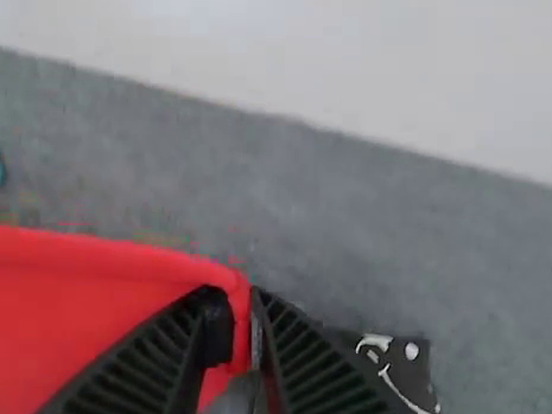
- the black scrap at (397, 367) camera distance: 16 inches
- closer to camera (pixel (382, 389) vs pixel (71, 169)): Pixel (382, 389)
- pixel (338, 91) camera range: 21 inches
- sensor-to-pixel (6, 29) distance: 20 inches
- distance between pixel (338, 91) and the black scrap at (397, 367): 11 inches
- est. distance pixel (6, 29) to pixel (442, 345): 19 inches
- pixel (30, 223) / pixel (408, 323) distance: 12 inches
